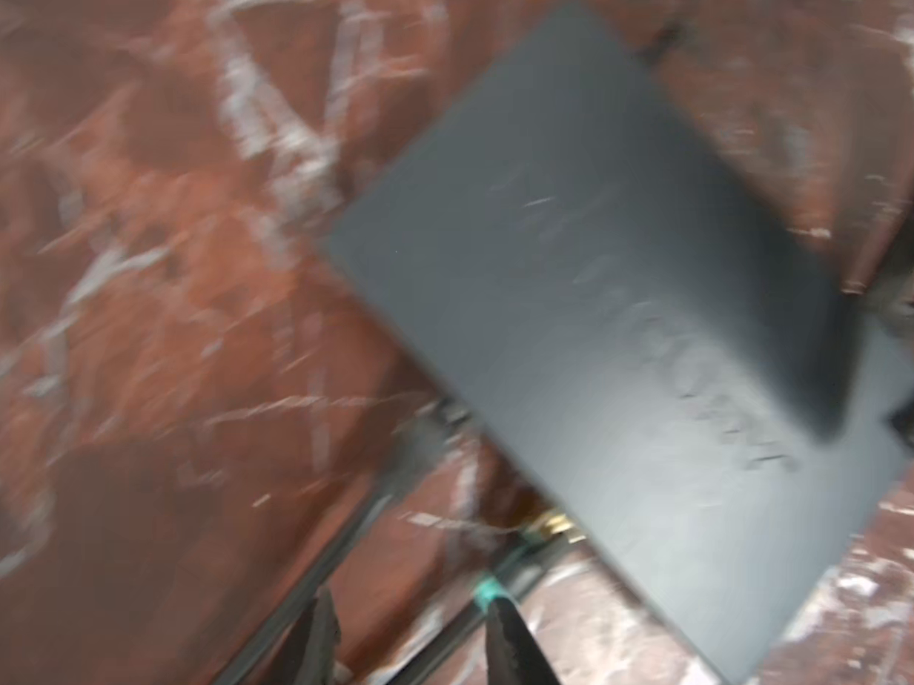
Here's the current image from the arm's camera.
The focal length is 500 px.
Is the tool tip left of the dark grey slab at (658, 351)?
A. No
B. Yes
B.
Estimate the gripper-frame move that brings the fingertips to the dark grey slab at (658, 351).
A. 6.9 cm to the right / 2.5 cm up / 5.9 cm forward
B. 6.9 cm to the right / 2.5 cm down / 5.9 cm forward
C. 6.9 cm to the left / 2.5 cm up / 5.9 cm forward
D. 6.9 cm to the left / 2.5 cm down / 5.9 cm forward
A.
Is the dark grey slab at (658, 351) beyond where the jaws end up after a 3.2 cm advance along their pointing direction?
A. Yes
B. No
A.
